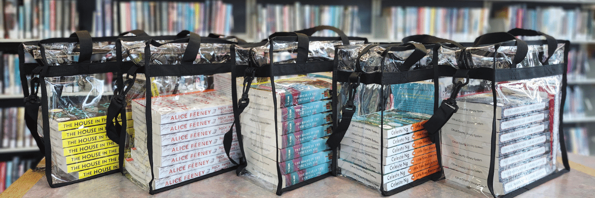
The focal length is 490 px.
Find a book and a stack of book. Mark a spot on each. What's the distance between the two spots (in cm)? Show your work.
Book: at (497, 160), depth ≈ 87.5 cm
Stack of book: at (509, 142), depth ≈ 89.2 cm
Gap in the image plane ≈ 4.2 cm
Depth gap = 89.2 − 87.5 = 1.7 cm
Straight-line distance = √(gap in the image plane² + depth gap²) = √(4.2² + 1.7²) = 4.5 cm
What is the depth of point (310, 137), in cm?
95.5
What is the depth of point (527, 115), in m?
0.910
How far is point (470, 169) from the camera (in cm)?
91.2
